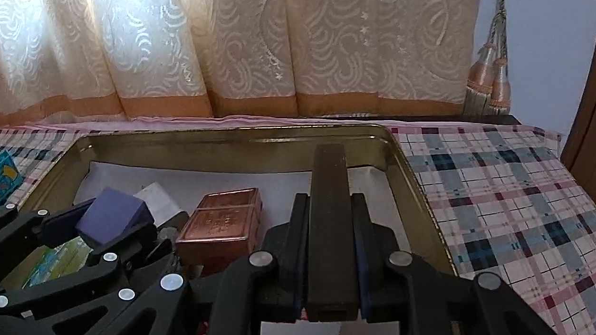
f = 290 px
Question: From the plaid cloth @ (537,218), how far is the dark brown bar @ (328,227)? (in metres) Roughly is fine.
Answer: about 0.21 meters

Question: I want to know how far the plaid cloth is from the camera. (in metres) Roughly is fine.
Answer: about 0.19 meters

